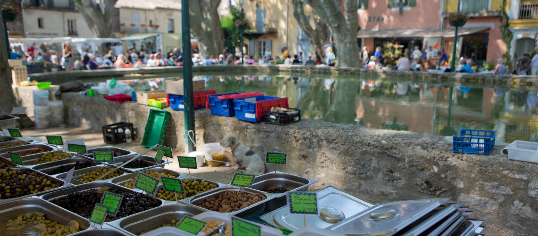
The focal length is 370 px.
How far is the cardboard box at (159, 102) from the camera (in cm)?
632.8
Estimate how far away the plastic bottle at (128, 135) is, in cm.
658.6
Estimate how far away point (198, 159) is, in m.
5.406
